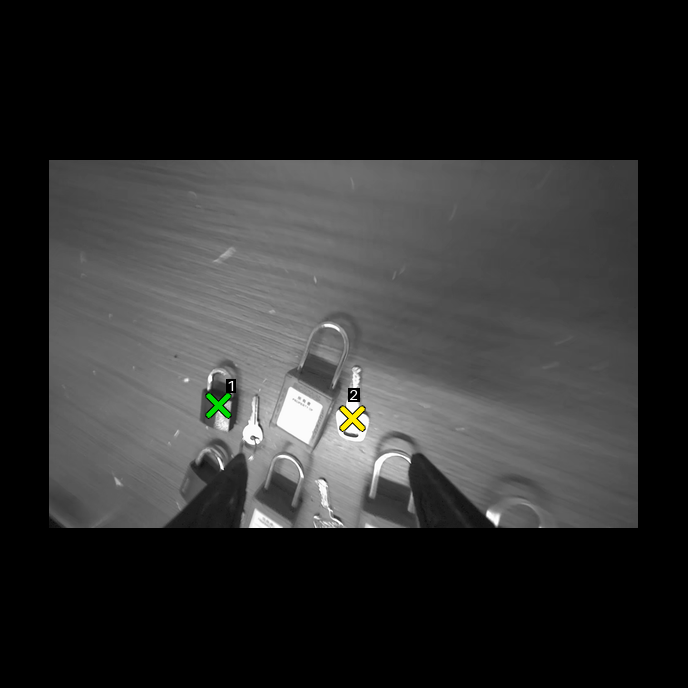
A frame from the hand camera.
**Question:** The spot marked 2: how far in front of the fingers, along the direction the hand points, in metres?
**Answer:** 0.054 m

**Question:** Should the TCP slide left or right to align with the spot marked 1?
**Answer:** left

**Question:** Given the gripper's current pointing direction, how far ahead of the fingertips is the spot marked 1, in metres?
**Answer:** 0.077 m

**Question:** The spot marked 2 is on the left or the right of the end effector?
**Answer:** right

